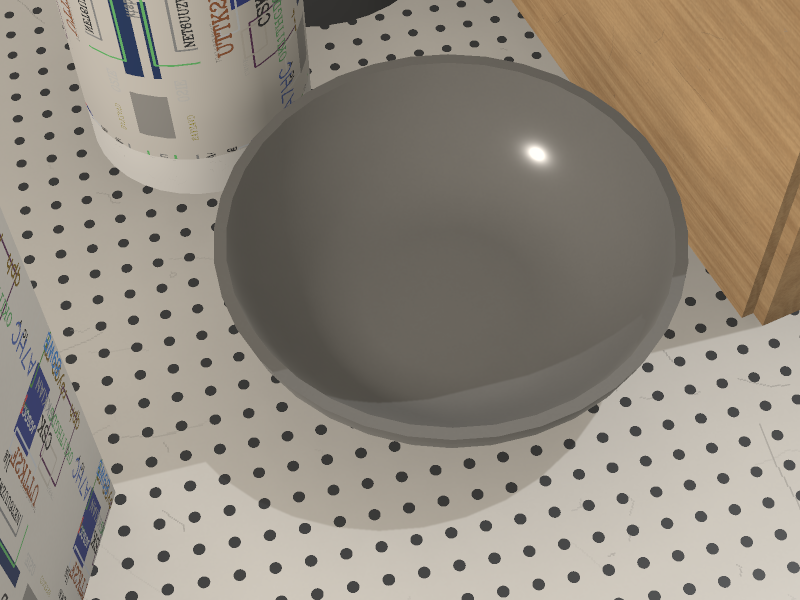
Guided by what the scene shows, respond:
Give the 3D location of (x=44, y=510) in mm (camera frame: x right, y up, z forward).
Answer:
(-72, -43, 291)

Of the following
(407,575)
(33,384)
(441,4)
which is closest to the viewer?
(33,384)

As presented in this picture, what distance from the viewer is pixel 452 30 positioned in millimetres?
424

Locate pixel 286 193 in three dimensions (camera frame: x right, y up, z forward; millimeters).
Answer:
(-29, 27, 367)

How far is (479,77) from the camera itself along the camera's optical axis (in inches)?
14.70

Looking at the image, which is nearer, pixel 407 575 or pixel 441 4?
pixel 407 575

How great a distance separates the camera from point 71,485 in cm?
30.7

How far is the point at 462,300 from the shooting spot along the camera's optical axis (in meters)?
0.37

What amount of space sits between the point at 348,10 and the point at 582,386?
14.8 cm

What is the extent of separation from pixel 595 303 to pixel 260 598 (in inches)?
4.35

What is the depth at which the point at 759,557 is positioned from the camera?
33.1 cm

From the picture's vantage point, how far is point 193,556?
1.091 feet

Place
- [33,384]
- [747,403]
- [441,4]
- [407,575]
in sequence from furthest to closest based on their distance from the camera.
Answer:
[441,4] → [747,403] → [407,575] → [33,384]

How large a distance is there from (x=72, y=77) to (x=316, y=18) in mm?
73

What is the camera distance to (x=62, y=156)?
0.40 m

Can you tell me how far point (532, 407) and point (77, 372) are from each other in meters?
0.12

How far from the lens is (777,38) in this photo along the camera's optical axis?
0.30 meters

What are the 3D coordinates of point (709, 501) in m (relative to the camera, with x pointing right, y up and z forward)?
(0.073, -0.048, 0.339)

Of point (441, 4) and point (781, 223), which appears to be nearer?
point (781, 223)

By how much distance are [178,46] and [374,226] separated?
2.83 inches

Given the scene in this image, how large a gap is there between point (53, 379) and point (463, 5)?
198mm

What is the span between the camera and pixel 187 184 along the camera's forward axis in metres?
0.39

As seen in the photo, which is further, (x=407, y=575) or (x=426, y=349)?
(x=426, y=349)
